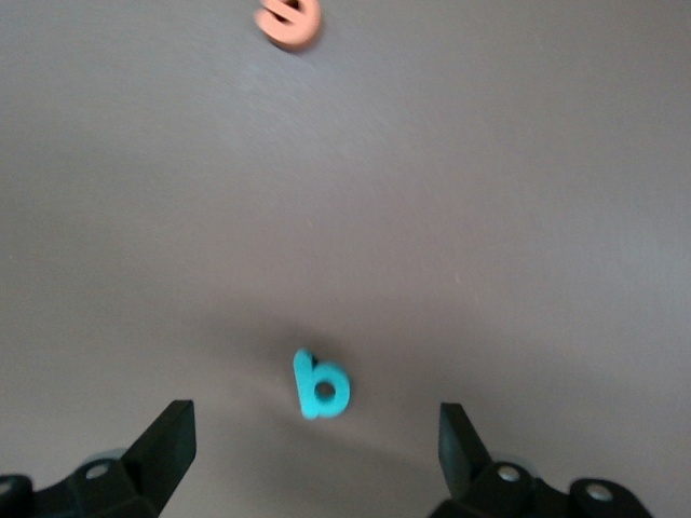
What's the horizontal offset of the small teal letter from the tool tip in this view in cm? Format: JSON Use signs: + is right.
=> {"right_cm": -0.7}
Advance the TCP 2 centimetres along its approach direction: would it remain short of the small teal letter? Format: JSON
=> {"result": true}
